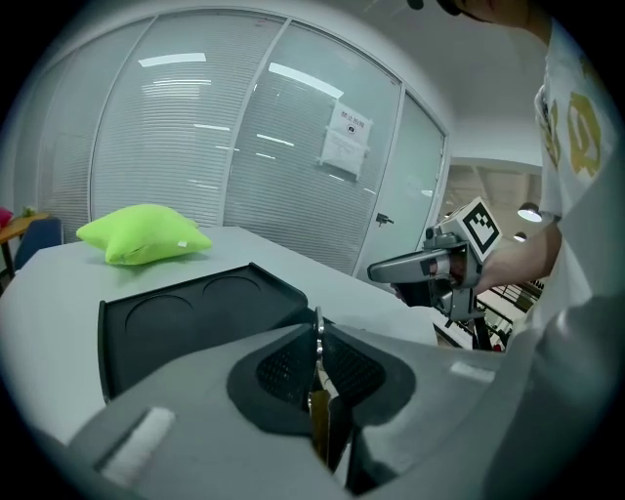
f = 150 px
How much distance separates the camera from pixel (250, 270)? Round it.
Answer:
~0.26 metres
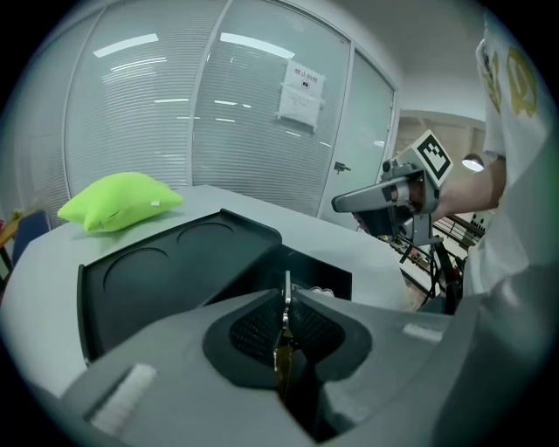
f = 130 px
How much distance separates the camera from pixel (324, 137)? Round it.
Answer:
~0.93 metres
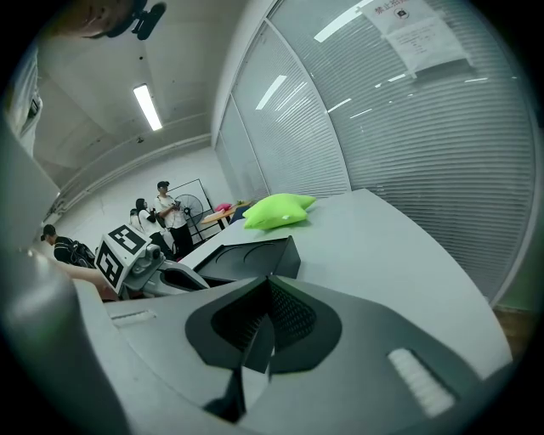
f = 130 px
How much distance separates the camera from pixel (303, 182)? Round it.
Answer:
~1.11 metres
